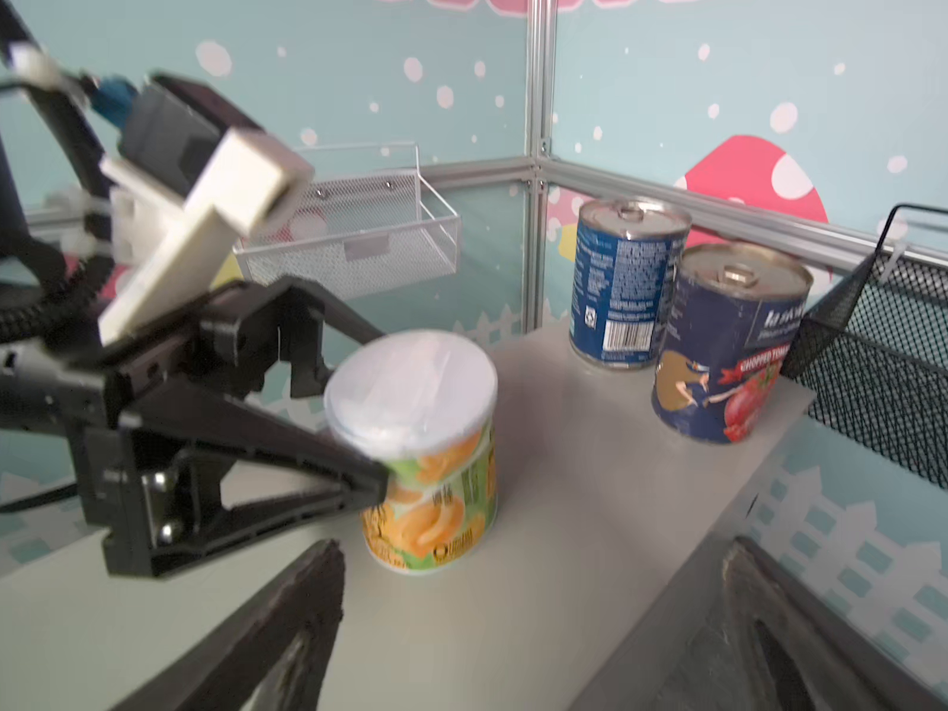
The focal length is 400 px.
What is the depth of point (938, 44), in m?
0.338
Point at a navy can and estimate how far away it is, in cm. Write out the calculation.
Position in the image: (742, 290)
Endpoints: (667, 324), (783, 358)
Span in pixels = sqrt((783 - 667)**2 + (358 - 324)**2) = 121 px
Physical span ~ 7.1 cm
Depth = focal length * physical span / span in pixels = 400 * 7.1 / 121 = 23.5 cm
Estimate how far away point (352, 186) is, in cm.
55.3
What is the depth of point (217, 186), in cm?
13.3
